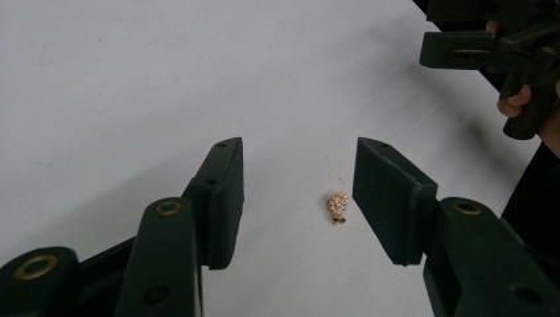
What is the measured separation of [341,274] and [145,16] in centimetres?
21.3

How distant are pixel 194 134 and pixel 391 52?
0.758 ft

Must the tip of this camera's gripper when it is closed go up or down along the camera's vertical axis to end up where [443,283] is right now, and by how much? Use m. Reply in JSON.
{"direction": "down", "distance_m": 0.022}

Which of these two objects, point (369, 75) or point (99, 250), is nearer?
point (99, 250)

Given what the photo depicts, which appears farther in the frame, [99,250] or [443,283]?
[99,250]

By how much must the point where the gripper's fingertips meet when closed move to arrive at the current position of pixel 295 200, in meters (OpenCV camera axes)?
(0.000, 0.019, 0.072)

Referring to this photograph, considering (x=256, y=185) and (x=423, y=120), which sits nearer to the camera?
(x=256, y=185)

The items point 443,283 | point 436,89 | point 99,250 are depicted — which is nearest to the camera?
point 443,283

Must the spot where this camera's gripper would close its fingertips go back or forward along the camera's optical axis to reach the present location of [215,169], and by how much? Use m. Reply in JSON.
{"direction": "back", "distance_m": 0.030}

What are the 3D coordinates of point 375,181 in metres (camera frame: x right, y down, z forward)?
(0.030, 0.007, 0.091)

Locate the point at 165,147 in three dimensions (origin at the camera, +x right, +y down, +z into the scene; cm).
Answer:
(-6.6, -0.7, 16.4)

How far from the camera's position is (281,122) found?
0.674ft

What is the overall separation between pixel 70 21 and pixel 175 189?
0.121 meters

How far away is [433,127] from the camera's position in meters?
0.278

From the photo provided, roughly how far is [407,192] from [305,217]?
0.113 metres

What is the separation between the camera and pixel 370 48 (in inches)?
11.29

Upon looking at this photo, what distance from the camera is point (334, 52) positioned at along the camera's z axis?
26.1 centimetres

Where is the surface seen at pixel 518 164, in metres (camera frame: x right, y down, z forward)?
(0.264, 0.006, 0.315)

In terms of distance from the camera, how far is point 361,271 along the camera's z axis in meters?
0.184

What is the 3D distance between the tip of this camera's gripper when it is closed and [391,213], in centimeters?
3.9

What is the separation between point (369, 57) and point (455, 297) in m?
0.257

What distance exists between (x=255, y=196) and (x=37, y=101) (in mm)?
126

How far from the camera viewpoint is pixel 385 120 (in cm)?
25.2

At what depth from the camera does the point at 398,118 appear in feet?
0.856

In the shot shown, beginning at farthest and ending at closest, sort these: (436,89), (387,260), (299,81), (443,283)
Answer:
(436,89)
(299,81)
(387,260)
(443,283)

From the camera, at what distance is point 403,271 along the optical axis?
0.198 m

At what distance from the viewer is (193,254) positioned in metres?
0.056
